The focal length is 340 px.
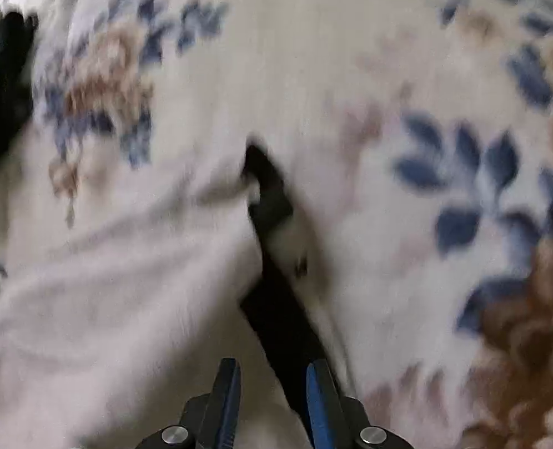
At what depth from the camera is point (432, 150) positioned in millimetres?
165

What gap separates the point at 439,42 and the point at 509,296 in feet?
0.500

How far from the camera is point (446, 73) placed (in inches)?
6.74

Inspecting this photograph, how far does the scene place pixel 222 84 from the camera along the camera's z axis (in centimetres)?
20.6

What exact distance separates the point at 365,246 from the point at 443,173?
5.7 cm

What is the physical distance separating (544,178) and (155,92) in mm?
247

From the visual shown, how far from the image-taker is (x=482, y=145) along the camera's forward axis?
0.158 m

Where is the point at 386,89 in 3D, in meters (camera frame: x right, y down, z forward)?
(0.061, -0.078, 0.179)

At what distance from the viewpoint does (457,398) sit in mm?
132

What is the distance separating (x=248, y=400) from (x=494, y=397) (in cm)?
12.3

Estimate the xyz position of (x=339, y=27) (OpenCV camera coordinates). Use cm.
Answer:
(3.9, -12.8, 19.4)

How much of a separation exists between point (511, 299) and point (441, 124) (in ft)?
0.319

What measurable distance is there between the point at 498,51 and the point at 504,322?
16.2 cm

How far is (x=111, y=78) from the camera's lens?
24.2cm

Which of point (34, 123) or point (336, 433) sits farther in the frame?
point (34, 123)

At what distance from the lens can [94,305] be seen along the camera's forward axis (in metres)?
0.170

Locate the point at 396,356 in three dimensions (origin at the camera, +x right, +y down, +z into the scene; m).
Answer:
(0.056, 0.060, 0.145)

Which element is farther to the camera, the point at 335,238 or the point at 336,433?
the point at 335,238

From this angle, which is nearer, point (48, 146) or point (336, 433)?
point (336, 433)

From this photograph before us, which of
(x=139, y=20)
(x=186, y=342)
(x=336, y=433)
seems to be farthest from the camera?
(x=139, y=20)

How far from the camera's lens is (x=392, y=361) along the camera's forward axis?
0.145 meters

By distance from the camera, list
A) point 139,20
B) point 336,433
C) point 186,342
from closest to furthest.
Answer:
point 336,433 < point 186,342 < point 139,20

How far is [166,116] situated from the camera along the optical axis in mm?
214
